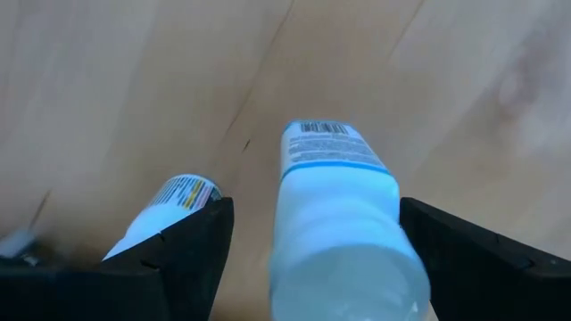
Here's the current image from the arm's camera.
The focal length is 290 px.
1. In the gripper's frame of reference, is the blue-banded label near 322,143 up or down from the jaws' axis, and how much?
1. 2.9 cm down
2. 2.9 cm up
2
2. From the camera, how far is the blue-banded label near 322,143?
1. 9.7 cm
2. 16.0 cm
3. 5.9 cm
1
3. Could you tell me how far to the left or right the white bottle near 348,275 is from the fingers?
0.3 cm right.
